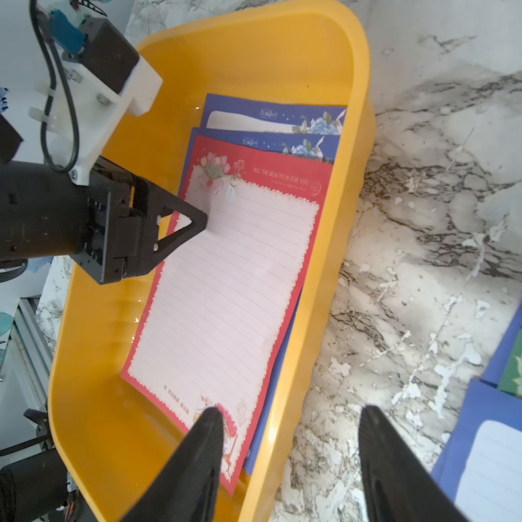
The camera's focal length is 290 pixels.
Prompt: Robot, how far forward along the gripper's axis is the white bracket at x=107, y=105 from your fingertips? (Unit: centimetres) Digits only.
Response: 13

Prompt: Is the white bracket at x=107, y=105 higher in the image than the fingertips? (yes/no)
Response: Yes.

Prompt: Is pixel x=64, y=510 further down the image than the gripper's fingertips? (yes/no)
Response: Yes.

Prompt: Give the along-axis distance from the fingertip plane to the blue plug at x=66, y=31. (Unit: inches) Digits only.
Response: 5

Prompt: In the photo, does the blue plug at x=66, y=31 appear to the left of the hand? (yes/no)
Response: Yes.

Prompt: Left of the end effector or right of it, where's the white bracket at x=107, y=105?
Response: left

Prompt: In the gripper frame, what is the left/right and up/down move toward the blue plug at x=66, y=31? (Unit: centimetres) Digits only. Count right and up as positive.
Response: -11, 12

